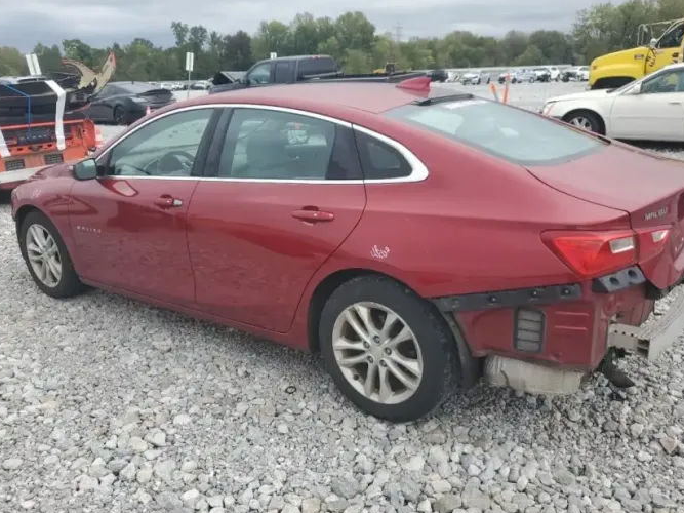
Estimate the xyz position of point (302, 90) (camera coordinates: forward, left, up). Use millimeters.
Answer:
(3667, 227, 941)

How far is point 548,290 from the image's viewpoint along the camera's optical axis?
8.24ft

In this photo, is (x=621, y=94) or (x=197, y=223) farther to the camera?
(x=621, y=94)

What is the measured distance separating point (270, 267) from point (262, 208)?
0.30m

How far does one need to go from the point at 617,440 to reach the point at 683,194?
1.17 metres

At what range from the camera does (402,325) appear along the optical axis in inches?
117

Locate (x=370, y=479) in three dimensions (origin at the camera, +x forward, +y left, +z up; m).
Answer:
(2.79, -0.12, -0.96)

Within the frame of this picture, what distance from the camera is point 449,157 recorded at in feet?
9.27

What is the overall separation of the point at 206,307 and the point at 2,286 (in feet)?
8.60

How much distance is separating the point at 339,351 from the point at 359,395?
0.24m

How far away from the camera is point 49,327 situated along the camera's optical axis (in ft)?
14.7

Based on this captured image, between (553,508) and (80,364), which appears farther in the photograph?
(80,364)

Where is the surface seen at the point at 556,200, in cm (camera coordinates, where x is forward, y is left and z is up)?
(256, -85, 22)

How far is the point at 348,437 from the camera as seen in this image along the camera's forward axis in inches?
122

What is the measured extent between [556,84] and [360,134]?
50912 mm

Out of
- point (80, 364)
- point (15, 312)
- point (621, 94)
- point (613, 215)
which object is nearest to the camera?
point (613, 215)

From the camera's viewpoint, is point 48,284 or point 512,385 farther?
point 48,284

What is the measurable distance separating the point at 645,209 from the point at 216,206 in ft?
6.92

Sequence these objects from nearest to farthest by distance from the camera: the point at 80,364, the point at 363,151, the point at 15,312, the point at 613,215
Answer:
1. the point at 613,215
2. the point at 363,151
3. the point at 80,364
4. the point at 15,312

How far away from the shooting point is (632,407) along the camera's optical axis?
10.6 feet

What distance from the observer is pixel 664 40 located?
16.6m

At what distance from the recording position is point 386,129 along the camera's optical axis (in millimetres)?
3019

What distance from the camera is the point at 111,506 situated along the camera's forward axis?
8.79 feet
